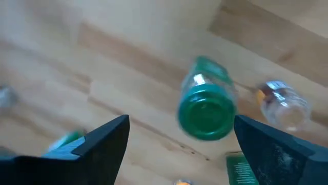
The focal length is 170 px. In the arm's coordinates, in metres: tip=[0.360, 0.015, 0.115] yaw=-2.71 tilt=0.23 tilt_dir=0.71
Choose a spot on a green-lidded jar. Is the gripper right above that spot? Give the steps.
Green-lidded jar: at (206, 114)
Where the gripper would land: (186, 109)
Error right in the image ≈ 0.014 m
Error up in the image ≈ -0.002 m
Image right, in the arm's axes = (cos(yaw), sin(yaw)) = (cos(-2.71), sin(-2.71)) = (-0.908, -0.418)
Image up, in the arm's axes = (-sin(yaw), cos(yaw)) = (0.418, -0.908)
Move = error right × image right + error up × image up = 0.014 × (-0.908, -0.418) + (-0.002) × (0.418, -0.908) = (-0.014, -0.004) m
Goal = tip + move = (0.360, 0.015) + (-0.014, -0.004) = (0.346, 0.011) m
Distance to move = √((-0.014)² + (-0.004)²) = 0.015 m
Lined up (within 0.02 m)? 0.015 < 0.02, so yes
